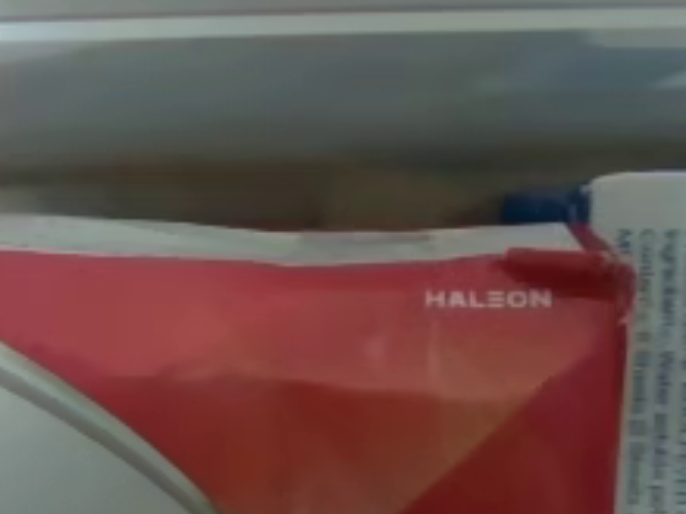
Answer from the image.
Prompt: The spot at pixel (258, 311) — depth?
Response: 2.8 inches.

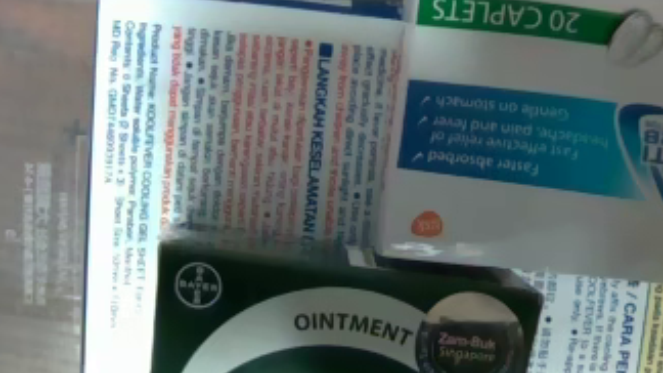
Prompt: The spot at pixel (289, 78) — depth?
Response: 5.1 inches.

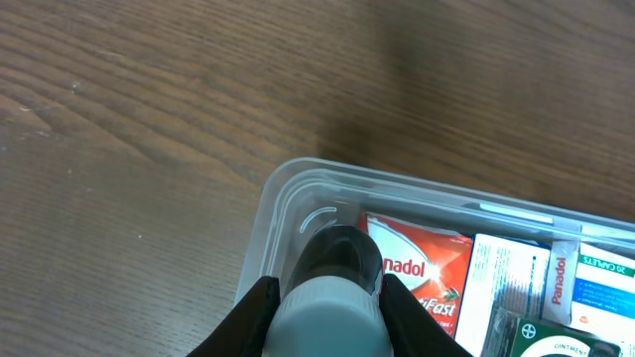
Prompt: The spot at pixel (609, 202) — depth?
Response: 9.9 inches.

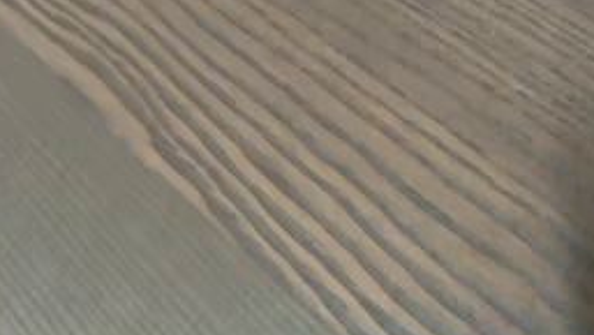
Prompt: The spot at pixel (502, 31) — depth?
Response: 10.9 inches.

